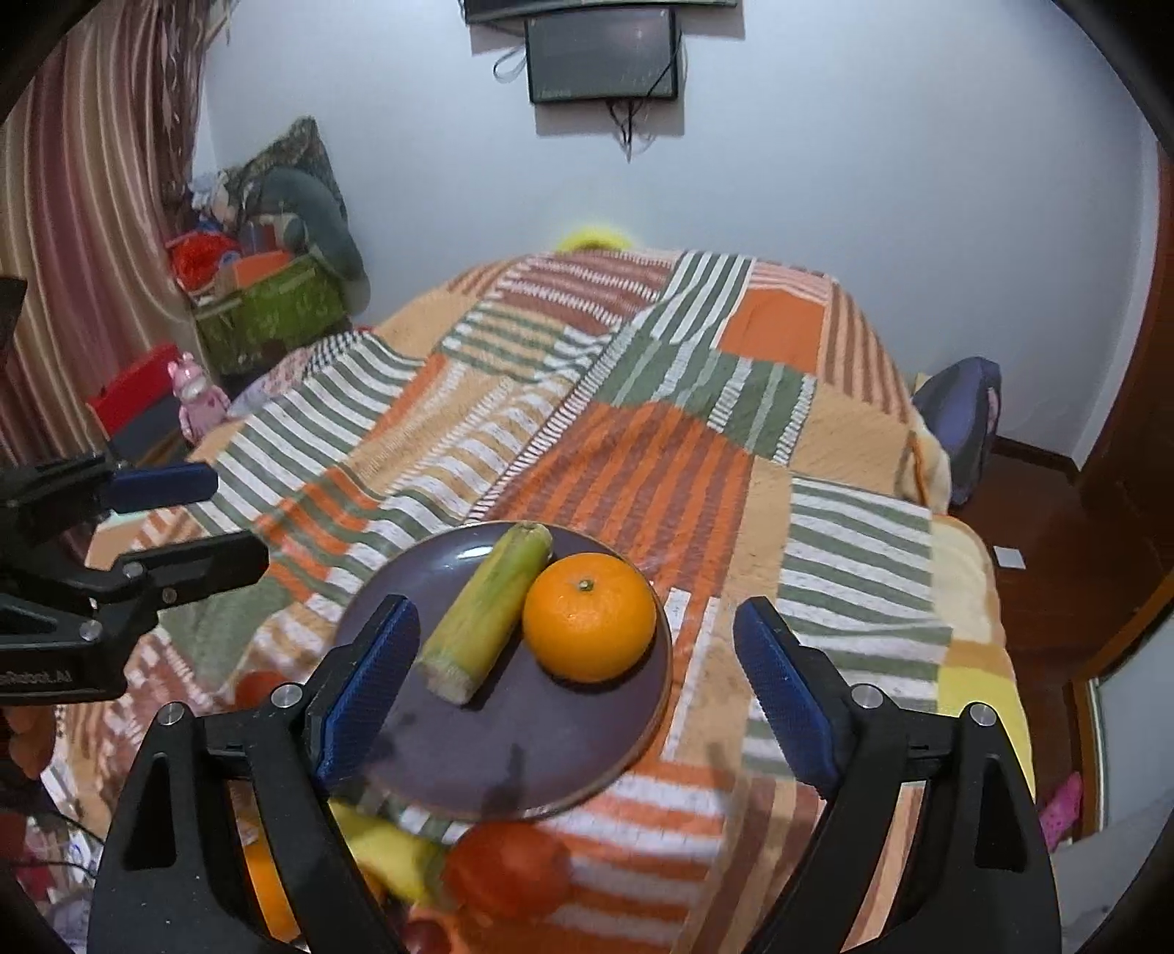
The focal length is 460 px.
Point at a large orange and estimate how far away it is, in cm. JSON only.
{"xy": [588, 614], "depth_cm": 20.3}
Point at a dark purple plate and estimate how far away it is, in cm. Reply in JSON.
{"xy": [536, 743], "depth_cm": 19.8}
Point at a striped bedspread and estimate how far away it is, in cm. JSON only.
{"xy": [715, 415], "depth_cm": 38.6}
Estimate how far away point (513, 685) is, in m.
0.224
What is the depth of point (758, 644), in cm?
9.5
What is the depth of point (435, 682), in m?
0.209
